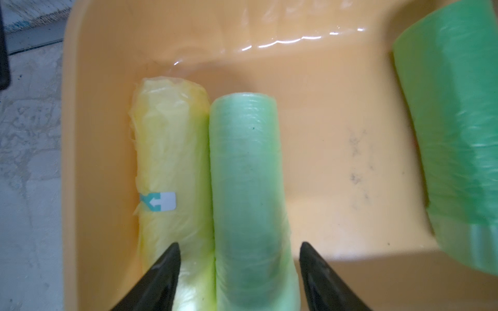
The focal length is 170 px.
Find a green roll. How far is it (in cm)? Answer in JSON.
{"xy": [445, 50], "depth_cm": 10.1}
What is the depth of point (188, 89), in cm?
10.7
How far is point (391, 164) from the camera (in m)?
0.125
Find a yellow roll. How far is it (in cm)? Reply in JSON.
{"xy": [170, 109], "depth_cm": 10.2}
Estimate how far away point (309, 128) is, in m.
0.132
